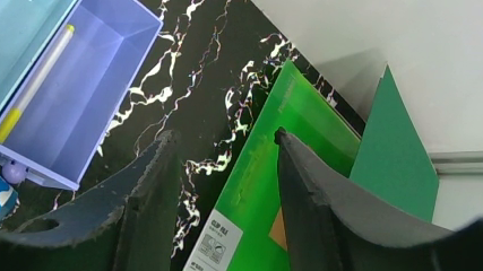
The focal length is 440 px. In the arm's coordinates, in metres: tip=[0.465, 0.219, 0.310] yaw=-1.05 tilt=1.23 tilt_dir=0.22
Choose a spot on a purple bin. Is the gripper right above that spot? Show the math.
Purple bin: at (82, 80)
Where the gripper would land: (37, 171)
Error right in the picture ≈ 0.052 m
Error up in the picture ≈ 0.090 m
Picture right, in the arm's axes = (cos(yaw), sin(yaw)) = (cos(-1.05), sin(-1.05)) = (0.498, -0.867)
Picture up, in the arm's axes = (-sin(yaw), cos(yaw)) = (0.867, 0.498)
Move = error right · picture right + error up · picture up = 0.052 · (0.498, -0.867) + 0.090 · (0.867, 0.498) = (0.104, 0.000) m
New position = tip + move = (0.465, 0.219) + (0.104, 0.000) = (0.569, 0.219) m
Distance to move = √(0.104² + 0.000²) = 0.104 m
Lined up (within 0.02 m)? 0.104 ≥ 0.02, so no
